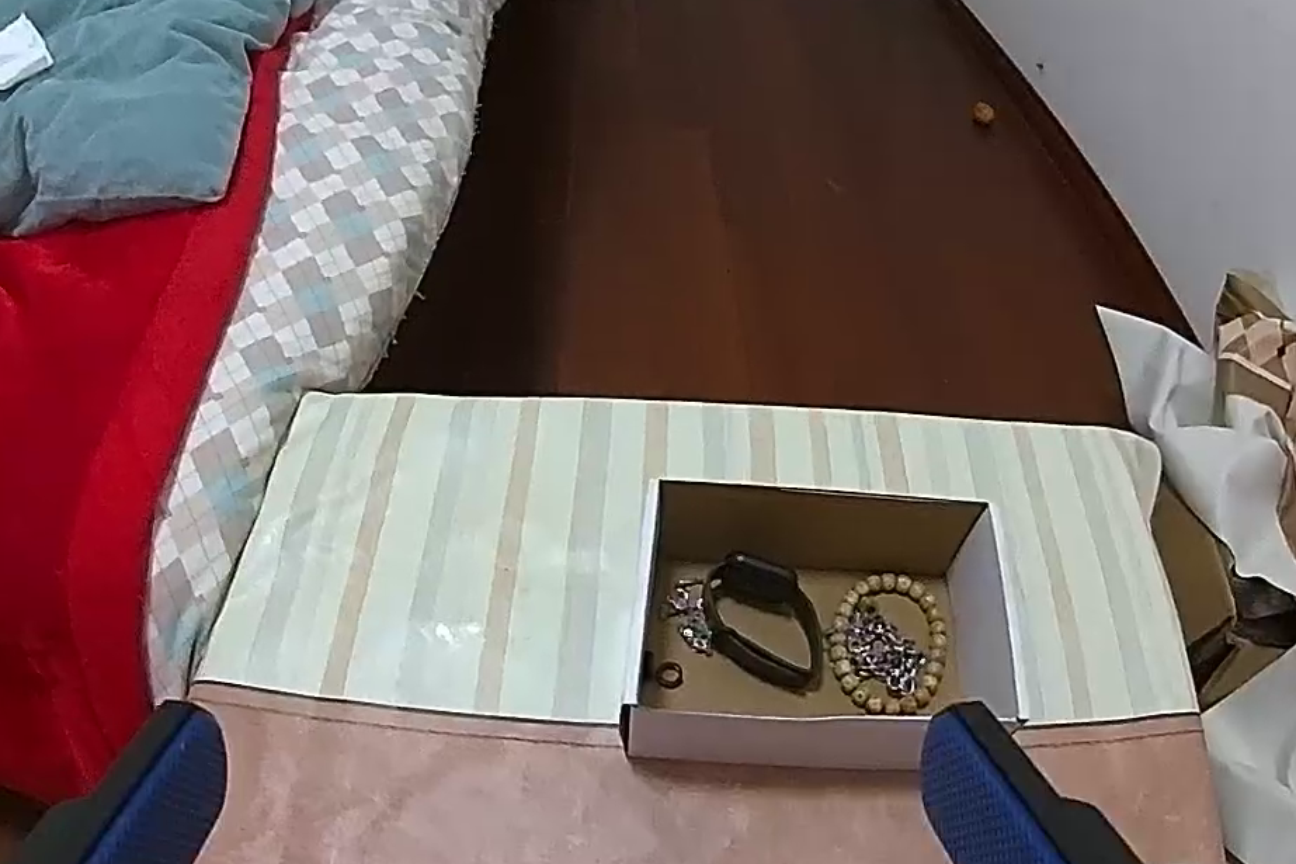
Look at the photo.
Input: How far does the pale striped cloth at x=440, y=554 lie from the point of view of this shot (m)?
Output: 0.486 m
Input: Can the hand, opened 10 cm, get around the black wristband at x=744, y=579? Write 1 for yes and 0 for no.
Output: 1
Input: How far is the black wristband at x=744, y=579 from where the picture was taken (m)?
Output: 0.441 m
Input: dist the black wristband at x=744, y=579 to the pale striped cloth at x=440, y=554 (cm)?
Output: 17.2 cm
